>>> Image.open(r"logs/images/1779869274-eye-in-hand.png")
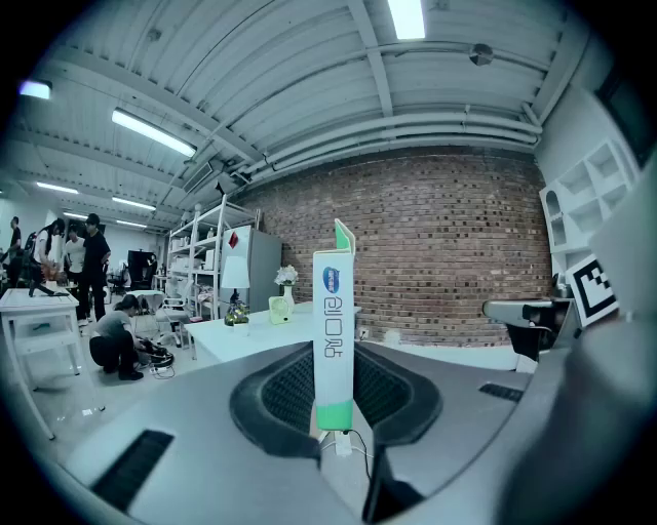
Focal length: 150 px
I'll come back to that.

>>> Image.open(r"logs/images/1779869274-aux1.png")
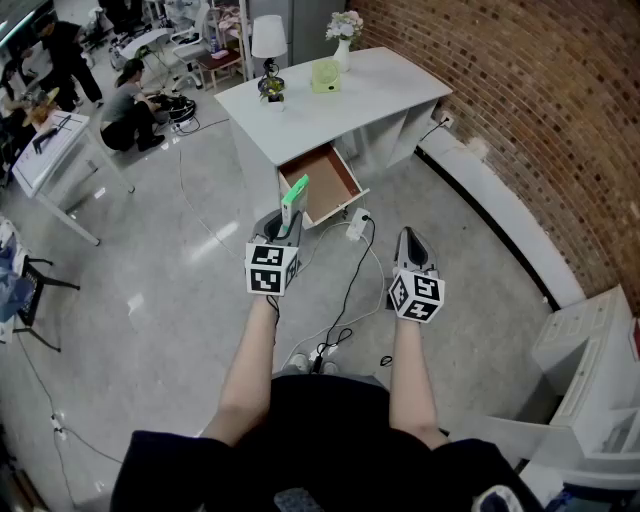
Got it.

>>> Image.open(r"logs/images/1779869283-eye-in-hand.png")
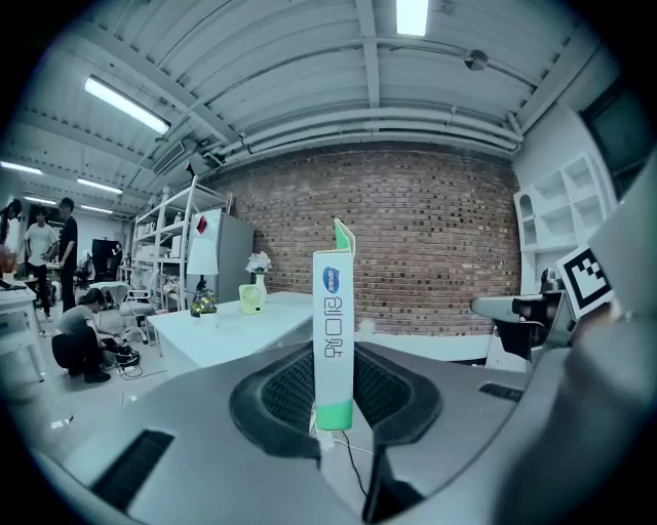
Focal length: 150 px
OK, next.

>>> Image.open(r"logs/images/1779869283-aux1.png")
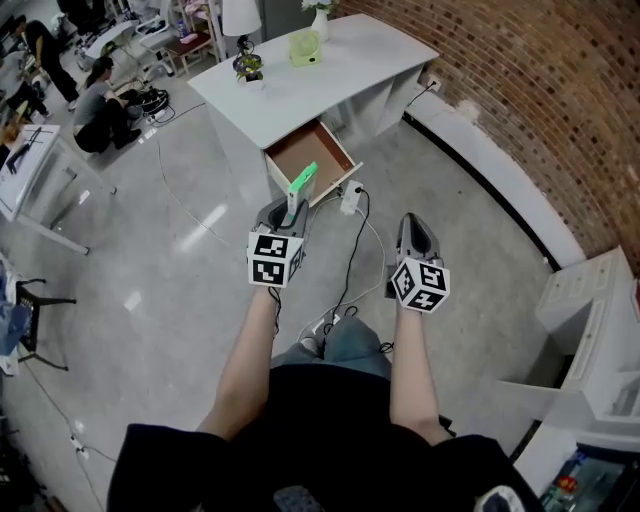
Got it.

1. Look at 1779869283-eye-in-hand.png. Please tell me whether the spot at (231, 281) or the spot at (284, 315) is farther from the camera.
I think the spot at (231, 281).
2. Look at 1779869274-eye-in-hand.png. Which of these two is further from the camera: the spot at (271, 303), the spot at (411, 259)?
It would be the spot at (411, 259).
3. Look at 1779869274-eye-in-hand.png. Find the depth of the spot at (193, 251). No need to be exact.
208 centimetres or so.
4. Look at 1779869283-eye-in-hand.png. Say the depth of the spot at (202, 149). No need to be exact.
168 centimetres from the camera.
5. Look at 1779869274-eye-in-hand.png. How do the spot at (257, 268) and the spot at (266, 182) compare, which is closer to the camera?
The spot at (257, 268), by the look of it.
